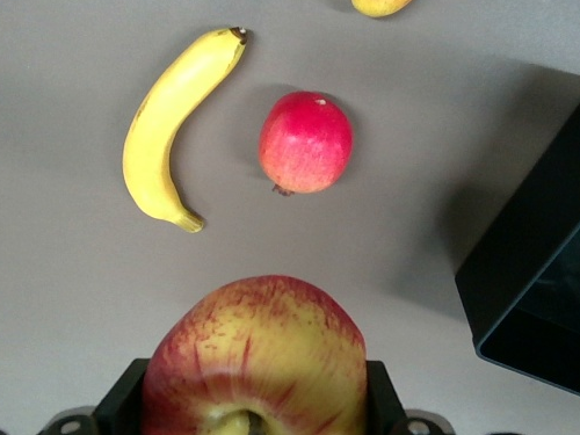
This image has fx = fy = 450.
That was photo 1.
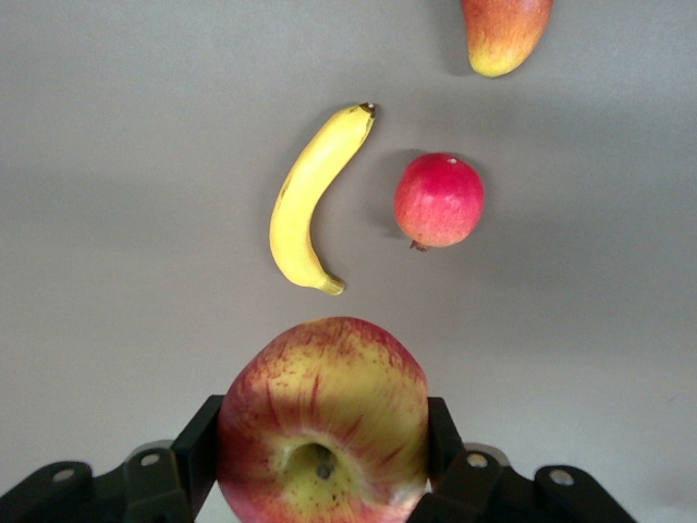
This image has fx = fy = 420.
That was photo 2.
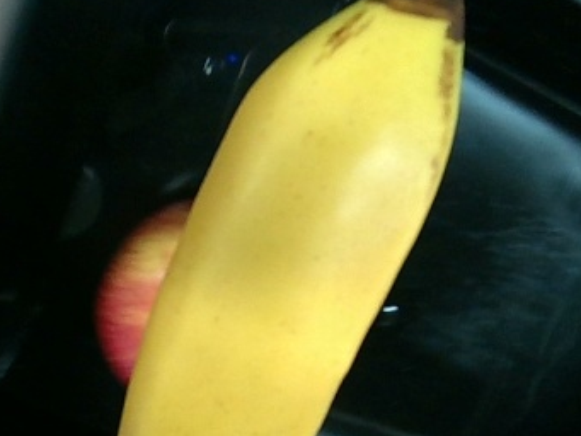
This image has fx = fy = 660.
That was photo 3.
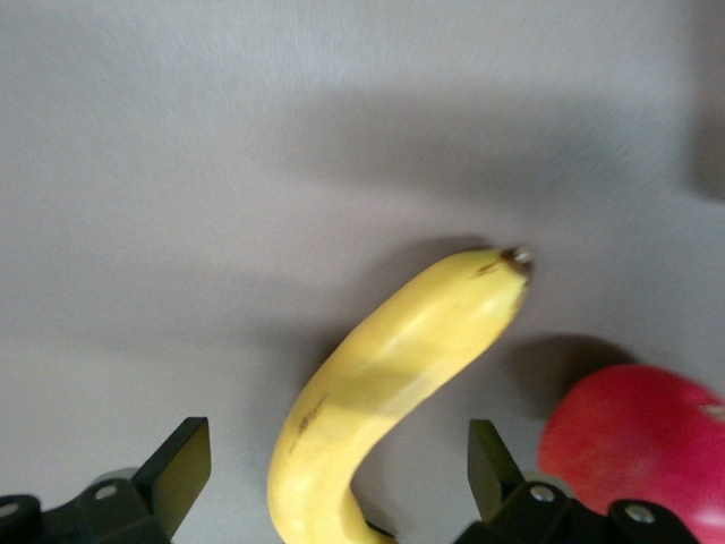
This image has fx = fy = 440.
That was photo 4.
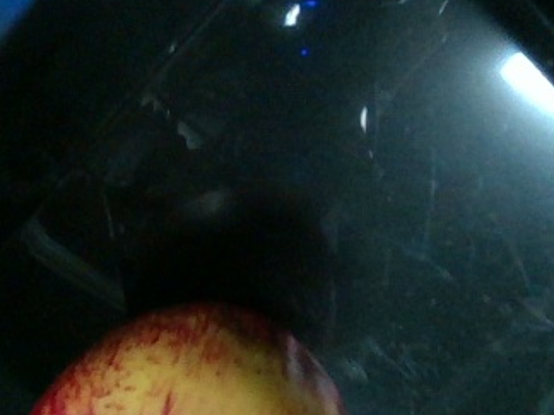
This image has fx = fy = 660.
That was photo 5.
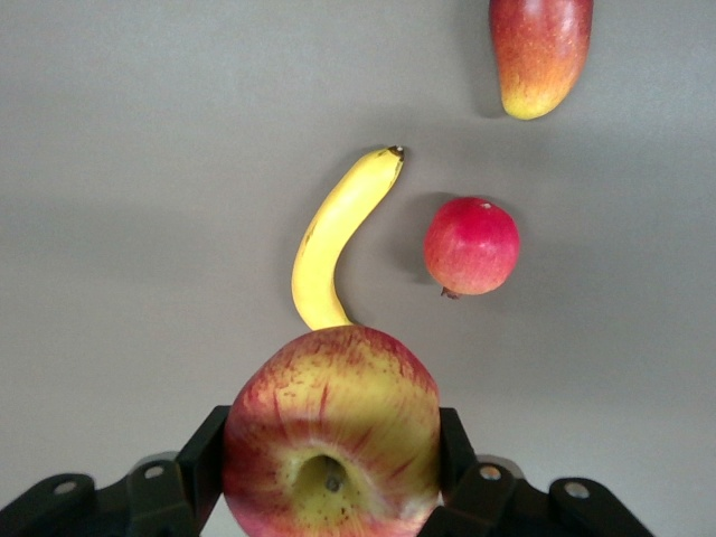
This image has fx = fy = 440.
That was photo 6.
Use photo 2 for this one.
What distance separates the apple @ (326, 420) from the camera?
~118 mm
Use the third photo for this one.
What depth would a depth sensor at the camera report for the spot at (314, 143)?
~107 mm
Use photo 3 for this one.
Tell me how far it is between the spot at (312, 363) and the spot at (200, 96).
~169 mm
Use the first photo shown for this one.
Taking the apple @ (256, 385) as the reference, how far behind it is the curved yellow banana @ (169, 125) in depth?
~247 mm
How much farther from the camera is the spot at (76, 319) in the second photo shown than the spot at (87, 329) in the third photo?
209 mm
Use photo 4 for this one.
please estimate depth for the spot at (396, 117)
~164 mm
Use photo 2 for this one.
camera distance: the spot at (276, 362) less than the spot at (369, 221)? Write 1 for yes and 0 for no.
1
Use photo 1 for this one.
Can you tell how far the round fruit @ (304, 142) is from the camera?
~335 mm
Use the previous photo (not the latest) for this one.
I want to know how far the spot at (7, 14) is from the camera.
~128 mm
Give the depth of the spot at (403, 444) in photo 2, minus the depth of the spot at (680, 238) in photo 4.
-52 mm
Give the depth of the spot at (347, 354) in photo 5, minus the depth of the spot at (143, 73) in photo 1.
-200 mm
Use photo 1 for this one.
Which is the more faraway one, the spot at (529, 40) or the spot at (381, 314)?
the spot at (381, 314)
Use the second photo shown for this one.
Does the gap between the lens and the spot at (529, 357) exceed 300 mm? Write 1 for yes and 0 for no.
1
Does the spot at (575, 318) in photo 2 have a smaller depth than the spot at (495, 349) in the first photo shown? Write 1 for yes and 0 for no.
0
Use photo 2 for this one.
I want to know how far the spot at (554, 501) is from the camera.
~94 mm
